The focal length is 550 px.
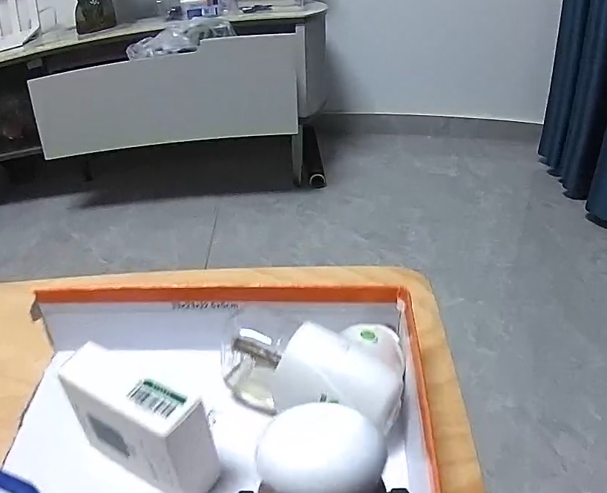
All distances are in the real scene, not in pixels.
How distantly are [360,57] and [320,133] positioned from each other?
0.27 m

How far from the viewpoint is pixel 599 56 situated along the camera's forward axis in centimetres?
118.3

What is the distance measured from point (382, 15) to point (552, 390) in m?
1.16

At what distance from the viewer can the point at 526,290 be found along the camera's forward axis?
1.02 metres

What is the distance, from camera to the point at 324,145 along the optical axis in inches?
64.03

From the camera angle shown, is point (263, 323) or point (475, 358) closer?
point (263, 323)

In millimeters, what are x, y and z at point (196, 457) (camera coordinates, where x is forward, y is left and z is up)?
(228, 48, -91)

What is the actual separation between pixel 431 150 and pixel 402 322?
1397 mm

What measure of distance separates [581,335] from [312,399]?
0.82 metres

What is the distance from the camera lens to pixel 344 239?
1.18 meters

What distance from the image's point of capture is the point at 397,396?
246mm

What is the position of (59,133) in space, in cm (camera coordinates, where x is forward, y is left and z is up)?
(118.0, 54.9, 28.2)

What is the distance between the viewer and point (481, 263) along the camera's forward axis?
3.605 feet

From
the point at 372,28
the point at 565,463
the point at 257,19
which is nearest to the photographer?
the point at 565,463

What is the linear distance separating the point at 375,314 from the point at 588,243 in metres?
1.06

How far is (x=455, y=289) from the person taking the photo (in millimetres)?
1024

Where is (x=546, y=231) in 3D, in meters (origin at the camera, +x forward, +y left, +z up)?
(1.219, -0.561, 0.055)

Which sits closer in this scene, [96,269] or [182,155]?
[96,269]

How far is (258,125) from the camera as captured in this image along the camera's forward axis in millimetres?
1207

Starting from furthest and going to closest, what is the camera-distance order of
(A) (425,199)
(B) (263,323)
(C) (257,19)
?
(A) (425,199), (C) (257,19), (B) (263,323)

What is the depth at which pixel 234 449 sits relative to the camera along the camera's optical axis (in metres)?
0.26

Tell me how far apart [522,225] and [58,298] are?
113.6cm

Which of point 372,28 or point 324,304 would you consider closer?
point 324,304
